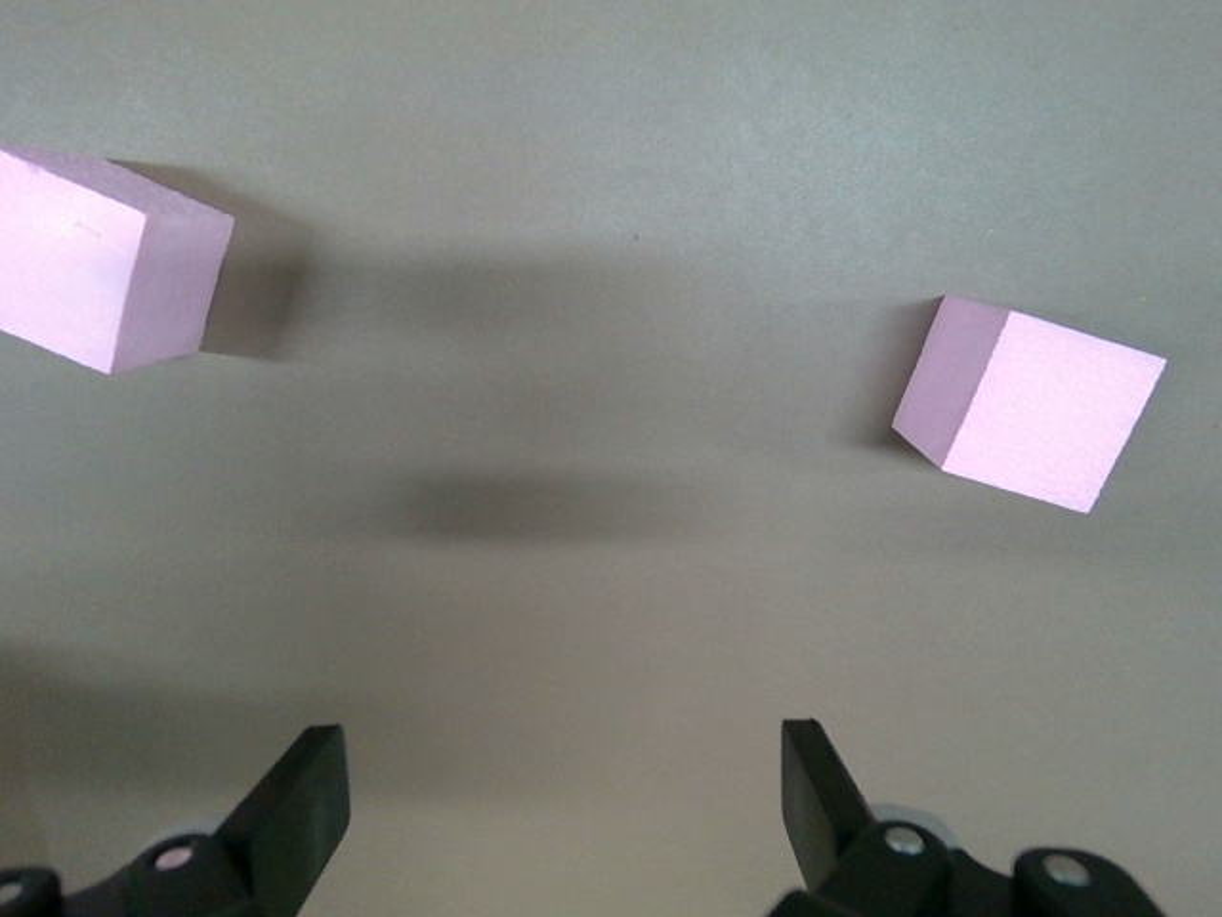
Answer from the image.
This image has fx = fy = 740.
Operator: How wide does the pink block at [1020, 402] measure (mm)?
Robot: roughly 79 millimetres
